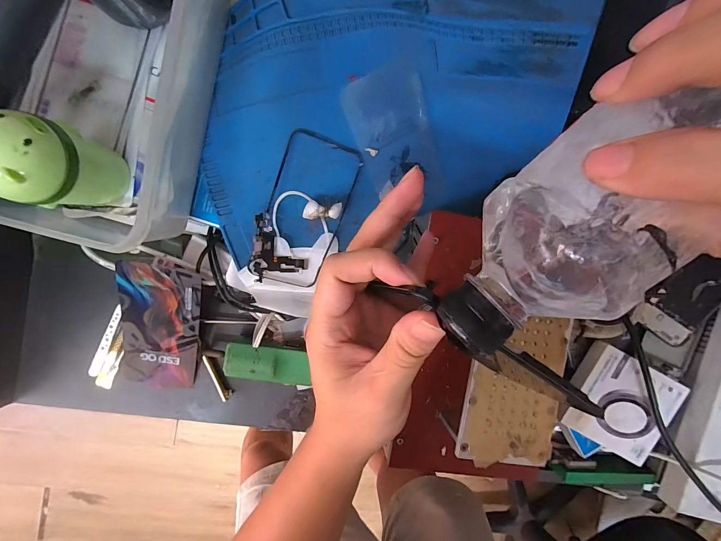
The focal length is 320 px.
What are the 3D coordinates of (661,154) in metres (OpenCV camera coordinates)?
(0.081, -0.031, 0.086)

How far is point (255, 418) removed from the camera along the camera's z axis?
389 mm

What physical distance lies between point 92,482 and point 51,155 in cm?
153.3

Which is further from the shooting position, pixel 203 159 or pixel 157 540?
pixel 157 540

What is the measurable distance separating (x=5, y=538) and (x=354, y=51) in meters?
1.90

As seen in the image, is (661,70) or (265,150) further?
(265,150)

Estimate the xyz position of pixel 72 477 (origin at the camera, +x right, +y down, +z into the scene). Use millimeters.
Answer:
(-1051, 754, 1162)

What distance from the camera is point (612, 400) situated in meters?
0.36

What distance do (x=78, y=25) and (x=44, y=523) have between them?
1642mm

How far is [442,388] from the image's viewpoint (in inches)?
12.68

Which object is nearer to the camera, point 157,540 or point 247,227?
point 247,227

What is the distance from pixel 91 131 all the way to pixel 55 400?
1.008ft

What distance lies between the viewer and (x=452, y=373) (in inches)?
12.60

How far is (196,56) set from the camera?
0.885 ft

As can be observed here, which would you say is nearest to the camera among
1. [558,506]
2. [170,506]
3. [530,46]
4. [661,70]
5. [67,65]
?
[661,70]

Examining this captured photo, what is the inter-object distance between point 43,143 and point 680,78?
29.8 centimetres

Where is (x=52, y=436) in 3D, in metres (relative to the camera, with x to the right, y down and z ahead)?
(-1.108, 0.595, 1.146)

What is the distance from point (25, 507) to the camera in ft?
3.68

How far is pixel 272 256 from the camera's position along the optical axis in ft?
1.08

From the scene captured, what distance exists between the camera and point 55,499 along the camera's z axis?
114.1 cm

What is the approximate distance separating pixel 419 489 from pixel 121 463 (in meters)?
1.22

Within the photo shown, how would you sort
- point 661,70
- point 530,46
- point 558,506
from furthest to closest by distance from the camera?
point 558,506
point 530,46
point 661,70

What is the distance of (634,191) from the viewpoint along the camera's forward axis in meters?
0.09
